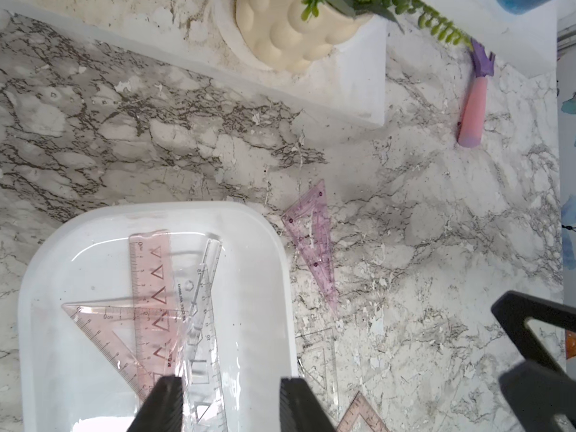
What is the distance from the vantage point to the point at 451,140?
1.611 ft

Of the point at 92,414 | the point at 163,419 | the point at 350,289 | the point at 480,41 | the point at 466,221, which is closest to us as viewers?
the point at 163,419

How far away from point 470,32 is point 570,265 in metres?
0.70

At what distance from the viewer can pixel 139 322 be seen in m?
0.22

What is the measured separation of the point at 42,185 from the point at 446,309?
0.47 metres

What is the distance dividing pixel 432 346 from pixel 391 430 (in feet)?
0.36

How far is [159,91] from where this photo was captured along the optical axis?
24.6 cm

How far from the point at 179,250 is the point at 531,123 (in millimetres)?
658

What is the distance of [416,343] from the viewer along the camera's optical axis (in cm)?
42.2

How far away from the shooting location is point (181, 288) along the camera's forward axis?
24.4 cm

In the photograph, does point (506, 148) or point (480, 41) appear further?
point (506, 148)

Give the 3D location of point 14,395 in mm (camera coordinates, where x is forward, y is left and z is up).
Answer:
(178, 177, -109)

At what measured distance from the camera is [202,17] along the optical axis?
0.836 ft

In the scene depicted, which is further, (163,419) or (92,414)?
(92,414)

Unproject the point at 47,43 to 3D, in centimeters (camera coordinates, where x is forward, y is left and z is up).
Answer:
(19.8, 17.2, 11.6)

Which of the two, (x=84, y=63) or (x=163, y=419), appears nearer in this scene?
(x=163, y=419)

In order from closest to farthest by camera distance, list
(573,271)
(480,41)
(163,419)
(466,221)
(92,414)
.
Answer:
(163,419), (92,414), (480,41), (466,221), (573,271)

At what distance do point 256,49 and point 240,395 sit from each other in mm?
281

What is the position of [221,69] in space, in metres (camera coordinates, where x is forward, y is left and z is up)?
(0.264, 0.058, 0.117)

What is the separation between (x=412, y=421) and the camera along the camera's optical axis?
0.41 meters

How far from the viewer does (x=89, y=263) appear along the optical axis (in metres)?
0.20

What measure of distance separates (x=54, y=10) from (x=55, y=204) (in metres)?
0.12

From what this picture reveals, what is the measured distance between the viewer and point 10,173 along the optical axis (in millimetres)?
182
